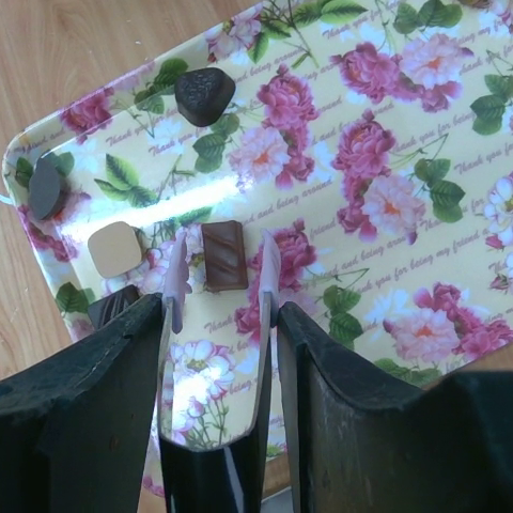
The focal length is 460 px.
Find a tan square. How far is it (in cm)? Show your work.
Location: (113, 245)
Opposite edges: (106, 225), (124, 272)
Apparent size = sqrt((124 - 106)^2 + (272 - 225)^2) = 50 px
Actual size: about 2.7 cm
Distance = focal length * actual size / apparent size = 460 * 2.7 / 50 = 24.8 cm
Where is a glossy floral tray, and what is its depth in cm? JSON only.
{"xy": [422, 144], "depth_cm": 24.3}
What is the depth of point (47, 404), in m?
0.069
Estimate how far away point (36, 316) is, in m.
0.257
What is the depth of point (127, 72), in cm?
26.7
